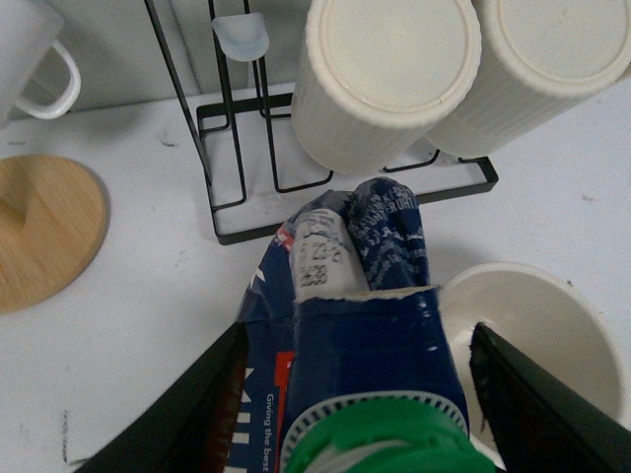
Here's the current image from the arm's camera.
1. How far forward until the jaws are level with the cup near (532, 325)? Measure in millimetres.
~92 mm
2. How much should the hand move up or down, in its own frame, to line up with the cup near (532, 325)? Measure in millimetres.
83 mm down
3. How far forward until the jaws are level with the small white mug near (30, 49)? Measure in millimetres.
~134 mm
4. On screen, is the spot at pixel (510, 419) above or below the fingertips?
below
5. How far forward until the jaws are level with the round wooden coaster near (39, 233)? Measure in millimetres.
~160 mm
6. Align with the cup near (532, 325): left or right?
right
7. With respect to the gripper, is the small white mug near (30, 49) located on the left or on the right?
left
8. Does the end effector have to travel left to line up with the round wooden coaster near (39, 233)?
yes
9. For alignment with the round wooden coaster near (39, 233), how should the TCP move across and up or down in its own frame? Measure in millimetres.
199 mm to the left / 60 mm down
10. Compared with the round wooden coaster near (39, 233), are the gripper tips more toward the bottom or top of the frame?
bottom
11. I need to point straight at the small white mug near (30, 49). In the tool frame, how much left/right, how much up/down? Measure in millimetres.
147 mm to the left / 56 mm up
